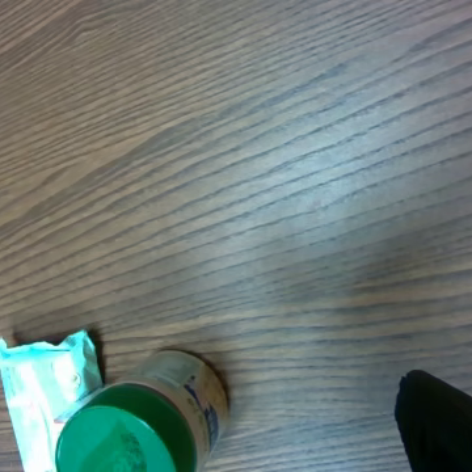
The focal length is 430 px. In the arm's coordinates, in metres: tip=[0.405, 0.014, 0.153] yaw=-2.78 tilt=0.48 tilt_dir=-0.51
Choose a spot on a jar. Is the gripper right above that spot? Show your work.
Jar: pixel (151, 424)
Where the gripper would land: (285, 277)
Error right in the image: about -0.048 m
Error up in the image: about -0.056 m
Image right, in the arm's axes = (cos(yaw), sin(yaw)) = (cos(-2.78), sin(-2.78)) = (-0.935, -0.354)
Image up, in the arm's axes = (-sin(yaw), cos(yaw)) = (0.354, -0.935)
Move = error right * image right + error up * image up = -0.048 * (-0.935, -0.354) + (-0.056) * (0.354, -0.935) = (0.025, 0.069) m
Goal = tip + move = (0.405, 0.014) + (0.025, 0.069) = (0.430, 0.083) m
Distance to move = sqrt(0.025^2 + 0.069^2) = 0.073 m
Lined up (within 0.02 m)? 0.073 >= 0.02, so no
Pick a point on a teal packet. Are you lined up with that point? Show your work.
Teal packet: pixel (51, 379)
Where the gripper would land: (285, 277)
Error right in the image: about -0.143 m
Error up in the image: about -0.071 m
Image right, in the arm's axes = (cos(yaw), sin(yaw)) = (cos(-2.78), sin(-2.78)) = (-0.935, -0.354)
Image up, in the arm's axes = (-sin(yaw), cos(yaw)) = (0.354, -0.935)
Move = error right * image right + error up * image up = -0.143 * (-0.935, -0.354) + (-0.071) * (0.354, -0.935) = (0.109, 0.117) m
Goal = tip + move = (0.405, 0.014) + (0.109, 0.117) = (0.514, 0.131) m
Distance to move = sqrt(0.109^2 + 0.117^2) = 0.160 m
Lined up (within 0.02 m)? 0.160 >= 0.02, so no
